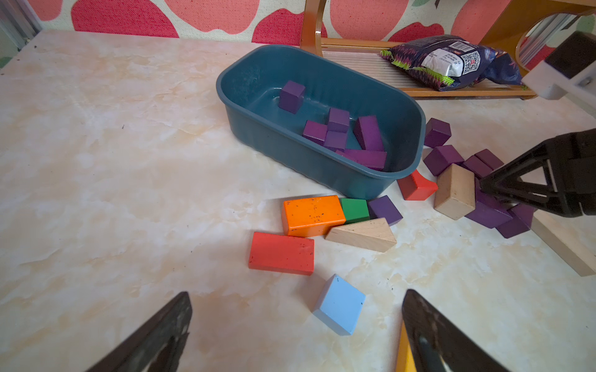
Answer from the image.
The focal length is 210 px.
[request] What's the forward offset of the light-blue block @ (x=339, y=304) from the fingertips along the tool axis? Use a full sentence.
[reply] Depth-wise, along the approach, the light-blue block @ (x=339, y=304) lies in front of the fingers by 0.043 meters.
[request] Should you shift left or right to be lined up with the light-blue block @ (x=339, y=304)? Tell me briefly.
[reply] The light-blue block @ (x=339, y=304) lies to the gripper's right.
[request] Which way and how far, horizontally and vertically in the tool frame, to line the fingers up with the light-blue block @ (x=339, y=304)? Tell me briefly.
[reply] You'd move 0.035 meters to the right and 0.067 meters down.
